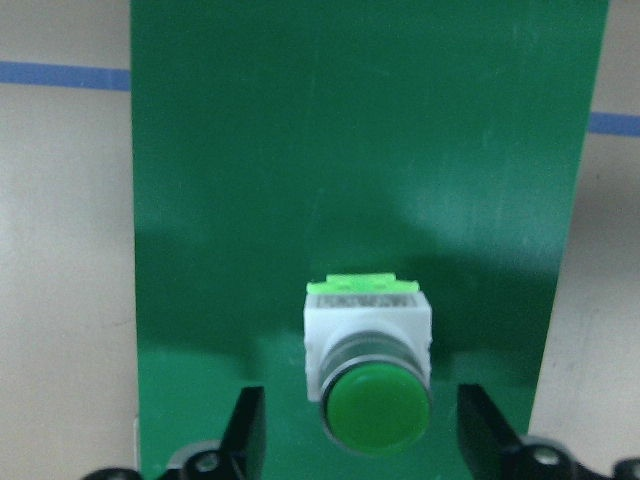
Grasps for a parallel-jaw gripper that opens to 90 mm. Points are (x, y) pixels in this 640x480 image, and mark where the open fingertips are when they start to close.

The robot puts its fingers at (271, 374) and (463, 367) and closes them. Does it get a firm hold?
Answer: Yes

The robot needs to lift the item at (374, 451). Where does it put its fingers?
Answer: [[274, 348], [459, 345]]

